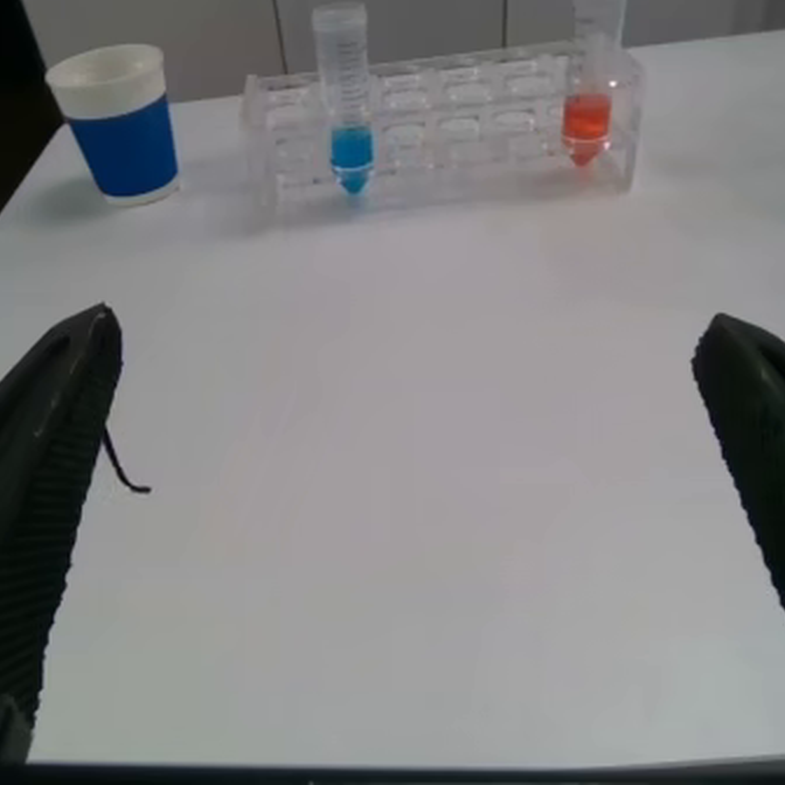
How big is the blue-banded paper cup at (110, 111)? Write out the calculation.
Physical size ≈ 10.8 cm
Opposite edges: (102, 50), (123, 205)
Size in the image = √((123 − 102)² + (205 − 50)²) = 156 px
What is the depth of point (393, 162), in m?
0.469
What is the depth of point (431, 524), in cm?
30.0
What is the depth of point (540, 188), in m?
0.483
